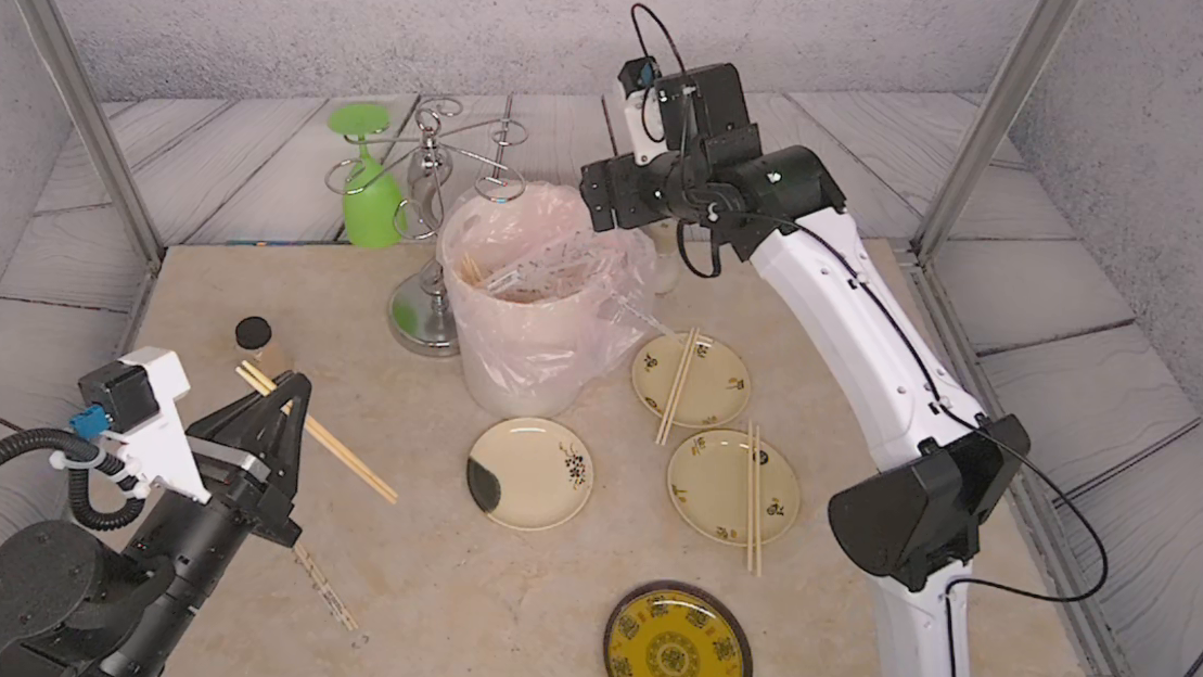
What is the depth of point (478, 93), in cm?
108.6
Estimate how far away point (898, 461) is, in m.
0.530
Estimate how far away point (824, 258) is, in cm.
56.4
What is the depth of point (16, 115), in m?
0.947
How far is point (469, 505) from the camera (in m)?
0.955
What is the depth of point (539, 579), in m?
0.907
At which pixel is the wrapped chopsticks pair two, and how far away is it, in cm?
(378, 638), 86.7 cm
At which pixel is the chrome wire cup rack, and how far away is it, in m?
(423, 209), 0.984 m
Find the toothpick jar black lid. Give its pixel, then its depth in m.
(255, 331), 1.022 m
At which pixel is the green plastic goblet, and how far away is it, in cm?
(371, 199), 103.6 cm
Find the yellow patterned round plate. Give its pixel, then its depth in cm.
(676, 653), 85.1 cm
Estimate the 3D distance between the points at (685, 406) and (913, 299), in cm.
41.7
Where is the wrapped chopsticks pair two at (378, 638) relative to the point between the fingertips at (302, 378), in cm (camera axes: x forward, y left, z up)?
30.9, -0.7, -30.2
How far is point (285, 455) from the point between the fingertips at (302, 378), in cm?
5.3
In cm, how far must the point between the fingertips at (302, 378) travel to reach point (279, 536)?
11.0
